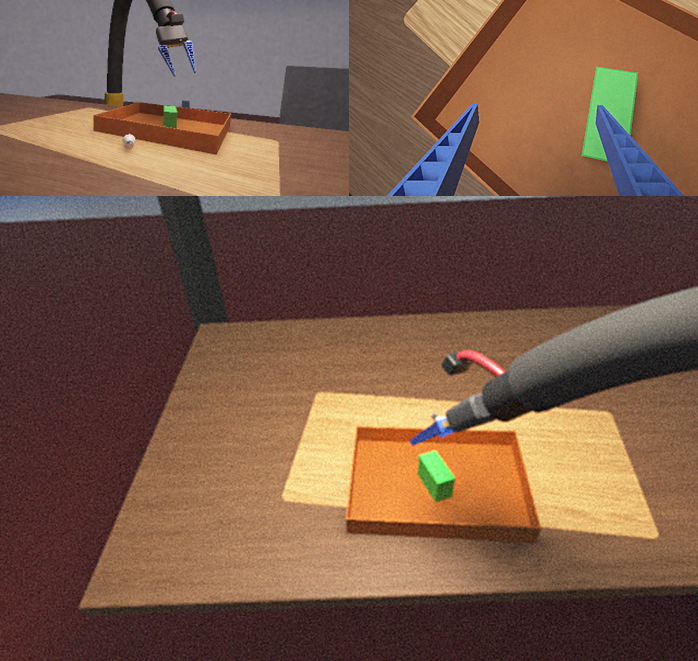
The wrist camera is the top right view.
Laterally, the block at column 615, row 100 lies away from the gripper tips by 2.4in to the right.
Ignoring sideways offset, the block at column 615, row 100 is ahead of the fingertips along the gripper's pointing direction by 3.1in.
